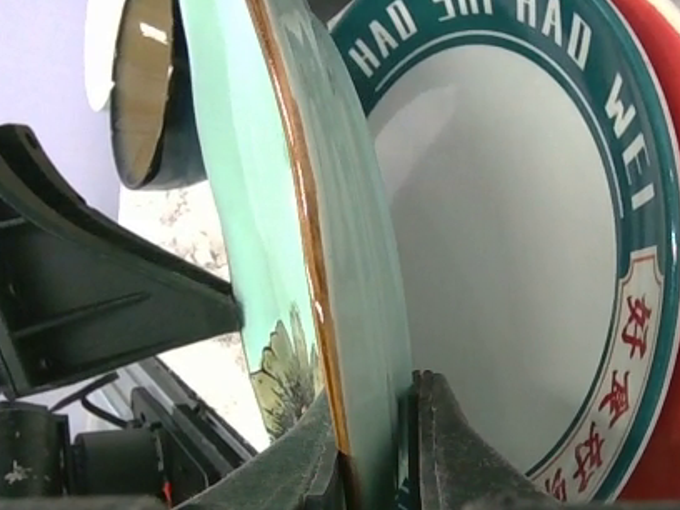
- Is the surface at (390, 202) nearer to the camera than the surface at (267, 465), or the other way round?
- The surface at (267, 465)
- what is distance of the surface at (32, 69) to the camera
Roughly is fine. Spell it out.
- Seventy centimetres
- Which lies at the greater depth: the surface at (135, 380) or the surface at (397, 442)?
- The surface at (135, 380)
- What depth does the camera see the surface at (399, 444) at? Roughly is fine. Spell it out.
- Twelve centimetres
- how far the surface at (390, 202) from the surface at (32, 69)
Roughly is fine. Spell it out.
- Fifty-seven centimetres
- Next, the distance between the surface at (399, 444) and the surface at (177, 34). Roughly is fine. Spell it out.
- Twenty-six centimetres
